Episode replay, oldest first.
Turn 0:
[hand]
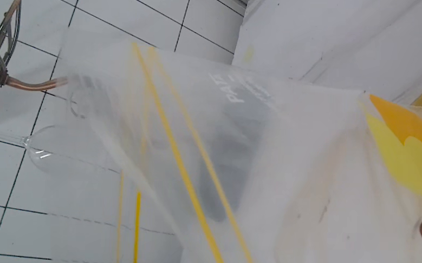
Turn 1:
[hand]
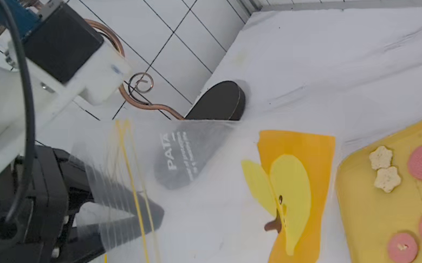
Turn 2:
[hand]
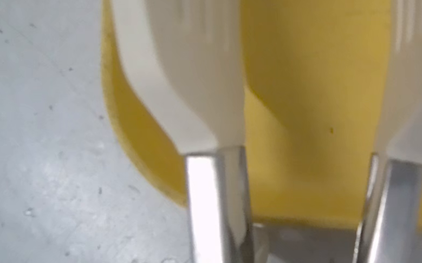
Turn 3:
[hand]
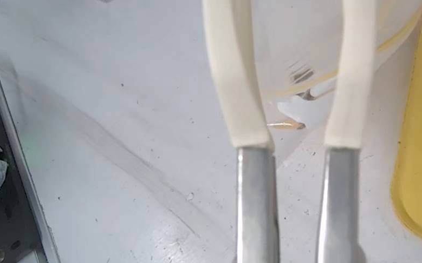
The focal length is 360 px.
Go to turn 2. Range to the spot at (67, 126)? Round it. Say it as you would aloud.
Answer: twelve centimetres
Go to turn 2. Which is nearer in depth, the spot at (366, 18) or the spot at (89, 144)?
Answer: the spot at (366, 18)
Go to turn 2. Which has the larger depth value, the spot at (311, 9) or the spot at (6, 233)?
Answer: the spot at (6, 233)
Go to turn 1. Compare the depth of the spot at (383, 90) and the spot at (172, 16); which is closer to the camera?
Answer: the spot at (383, 90)
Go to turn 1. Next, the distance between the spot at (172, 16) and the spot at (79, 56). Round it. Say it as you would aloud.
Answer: fifty-eight centimetres
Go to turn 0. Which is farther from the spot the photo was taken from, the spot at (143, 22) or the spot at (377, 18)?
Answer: the spot at (143, 22)
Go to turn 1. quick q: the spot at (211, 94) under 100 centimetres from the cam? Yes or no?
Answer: yes
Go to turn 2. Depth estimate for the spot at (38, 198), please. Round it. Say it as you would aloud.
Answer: twelve centimetres
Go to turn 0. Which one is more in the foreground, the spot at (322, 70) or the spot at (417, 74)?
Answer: the spot at (417, 74)
